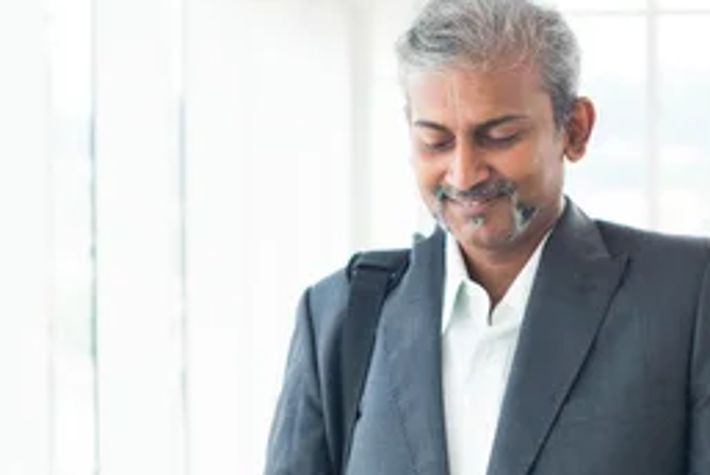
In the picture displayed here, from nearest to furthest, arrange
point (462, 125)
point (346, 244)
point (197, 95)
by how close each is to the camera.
point (462, 125) → point (197, 95) → point (346, 244)

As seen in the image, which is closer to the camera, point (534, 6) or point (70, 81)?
point (534, 6)

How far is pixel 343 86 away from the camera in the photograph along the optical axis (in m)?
9.08

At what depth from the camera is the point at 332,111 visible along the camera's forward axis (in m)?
8.96

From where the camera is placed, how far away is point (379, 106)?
30.2 feet

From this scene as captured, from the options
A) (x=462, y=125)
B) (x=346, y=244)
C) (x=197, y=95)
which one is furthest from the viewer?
(x=346, y=244)

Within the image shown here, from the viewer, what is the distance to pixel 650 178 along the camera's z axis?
11.2 metres

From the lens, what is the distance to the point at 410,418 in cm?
235

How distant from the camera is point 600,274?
2.33 m

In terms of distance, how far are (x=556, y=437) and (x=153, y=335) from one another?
3246 mm

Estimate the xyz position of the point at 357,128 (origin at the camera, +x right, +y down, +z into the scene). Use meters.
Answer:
(0.01, -0.42, 9.15)

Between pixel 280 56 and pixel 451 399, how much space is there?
19.1 feet

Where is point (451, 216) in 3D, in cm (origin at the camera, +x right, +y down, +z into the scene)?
(9, -2, 226)

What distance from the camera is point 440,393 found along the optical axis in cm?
236

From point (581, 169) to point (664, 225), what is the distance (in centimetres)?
48

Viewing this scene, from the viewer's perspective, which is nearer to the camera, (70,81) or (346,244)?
(70,81)

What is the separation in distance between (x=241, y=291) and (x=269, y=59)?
130cm

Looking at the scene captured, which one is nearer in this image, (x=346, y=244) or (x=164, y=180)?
(x=164, y=180)

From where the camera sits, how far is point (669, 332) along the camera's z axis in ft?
7.51

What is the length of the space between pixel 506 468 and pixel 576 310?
6.8 inches

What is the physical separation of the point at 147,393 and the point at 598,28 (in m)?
6.26

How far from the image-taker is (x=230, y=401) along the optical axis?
7.13m

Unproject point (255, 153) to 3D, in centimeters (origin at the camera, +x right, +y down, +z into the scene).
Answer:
(-33, -28, 778)
